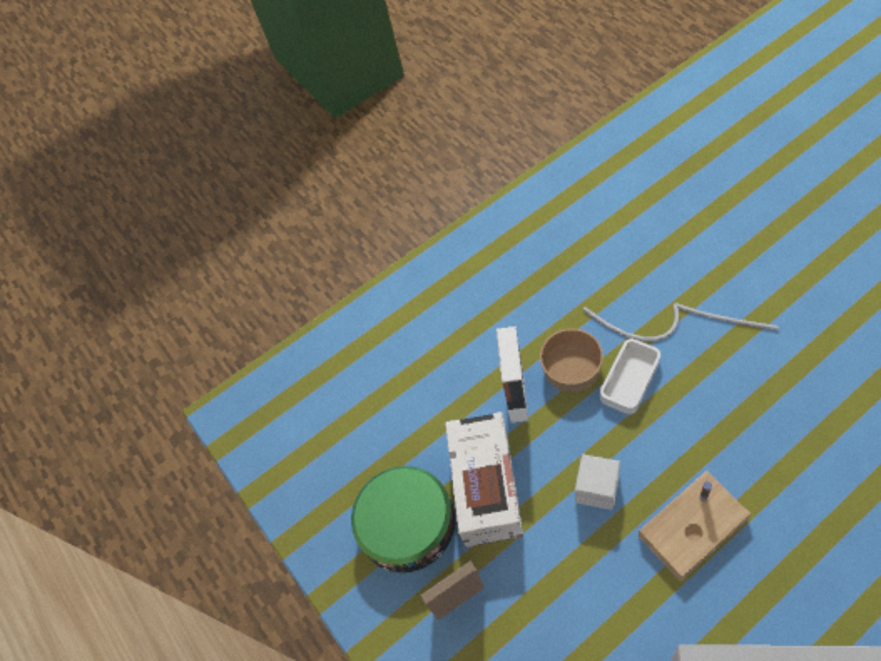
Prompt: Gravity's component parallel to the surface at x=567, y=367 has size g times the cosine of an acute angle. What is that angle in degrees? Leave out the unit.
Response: 90

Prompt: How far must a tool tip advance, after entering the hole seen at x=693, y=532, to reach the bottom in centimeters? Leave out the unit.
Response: 0.7

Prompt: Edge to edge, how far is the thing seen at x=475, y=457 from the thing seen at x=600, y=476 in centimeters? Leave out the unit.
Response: 4.9

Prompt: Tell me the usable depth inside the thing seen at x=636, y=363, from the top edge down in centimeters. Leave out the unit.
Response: 1.2

